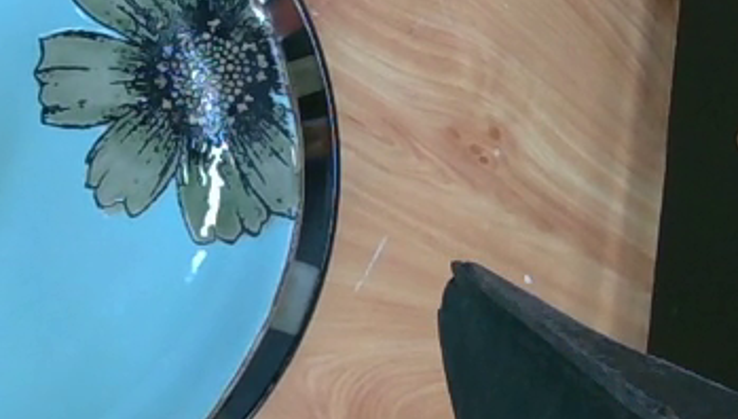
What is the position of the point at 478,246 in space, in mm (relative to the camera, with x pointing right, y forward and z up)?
(39, 362, -14)

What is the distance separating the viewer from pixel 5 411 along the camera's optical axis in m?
0.249

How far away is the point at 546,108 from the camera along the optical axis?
14.86 inches

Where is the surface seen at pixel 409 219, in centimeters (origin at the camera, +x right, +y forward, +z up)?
(1.3, 34.5, -0.3)

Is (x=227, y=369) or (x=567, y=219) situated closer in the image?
(x=227, y=369)

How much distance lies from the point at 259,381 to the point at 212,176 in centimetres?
6.5

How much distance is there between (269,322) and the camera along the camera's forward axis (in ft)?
0.928

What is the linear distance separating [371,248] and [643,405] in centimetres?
24.1

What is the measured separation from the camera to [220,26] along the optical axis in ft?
0.900

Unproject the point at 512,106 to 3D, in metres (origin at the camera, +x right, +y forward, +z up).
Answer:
(0.053, 0.369, 0.040)

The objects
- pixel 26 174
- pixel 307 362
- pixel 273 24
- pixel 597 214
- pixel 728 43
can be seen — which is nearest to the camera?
pixel 26 174

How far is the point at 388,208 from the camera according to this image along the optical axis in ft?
1.115

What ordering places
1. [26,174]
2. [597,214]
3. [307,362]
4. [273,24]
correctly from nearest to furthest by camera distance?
[26,174] < [273,24] < [307,362] < [597,214]

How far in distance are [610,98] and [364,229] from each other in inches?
4.96

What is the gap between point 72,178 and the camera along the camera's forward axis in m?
0.261

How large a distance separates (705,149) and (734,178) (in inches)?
0.67

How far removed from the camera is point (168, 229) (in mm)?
275

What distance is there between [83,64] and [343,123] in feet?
0.335

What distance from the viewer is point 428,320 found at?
350 mm

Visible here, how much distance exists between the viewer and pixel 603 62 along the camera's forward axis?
393mm

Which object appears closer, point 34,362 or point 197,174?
point 34,362

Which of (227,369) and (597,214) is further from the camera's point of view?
(597,214)
